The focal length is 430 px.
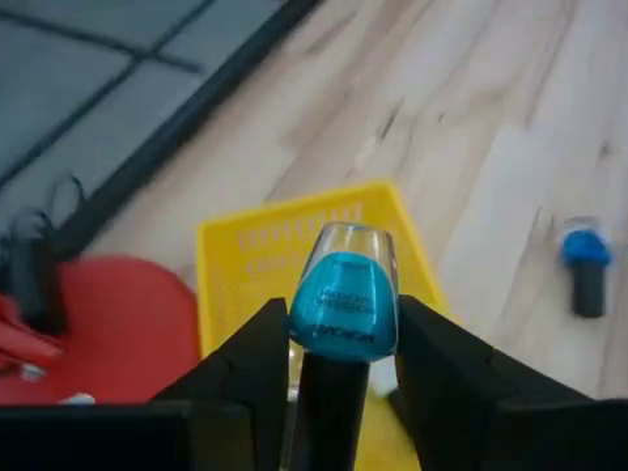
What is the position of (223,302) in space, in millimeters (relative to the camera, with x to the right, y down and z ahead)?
(-49, 36, 227)

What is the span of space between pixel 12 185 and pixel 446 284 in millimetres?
1892

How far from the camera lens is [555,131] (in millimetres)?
325

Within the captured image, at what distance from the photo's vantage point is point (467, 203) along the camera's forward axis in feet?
0.970

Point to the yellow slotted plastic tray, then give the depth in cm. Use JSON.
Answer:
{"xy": [276, 245], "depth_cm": 25.3}

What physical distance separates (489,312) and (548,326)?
0.032 metres

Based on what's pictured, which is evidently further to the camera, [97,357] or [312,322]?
[97,357]

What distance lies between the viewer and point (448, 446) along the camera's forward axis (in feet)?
0.235

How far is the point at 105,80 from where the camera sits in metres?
1.956

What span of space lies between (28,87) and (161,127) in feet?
7.120

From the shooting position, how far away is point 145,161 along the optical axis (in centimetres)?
33.3

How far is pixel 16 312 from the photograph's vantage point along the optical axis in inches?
8.66

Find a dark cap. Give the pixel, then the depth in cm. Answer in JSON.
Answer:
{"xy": [329, 403], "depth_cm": 9.5}

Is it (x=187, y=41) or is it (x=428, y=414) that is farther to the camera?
(x=187, y=41)

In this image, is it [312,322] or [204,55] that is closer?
[312,322]

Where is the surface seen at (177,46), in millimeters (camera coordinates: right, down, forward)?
(-663, -915, 2036)

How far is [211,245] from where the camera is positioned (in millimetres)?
234

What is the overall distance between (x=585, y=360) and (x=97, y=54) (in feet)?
8.009

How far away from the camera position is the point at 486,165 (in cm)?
31.4
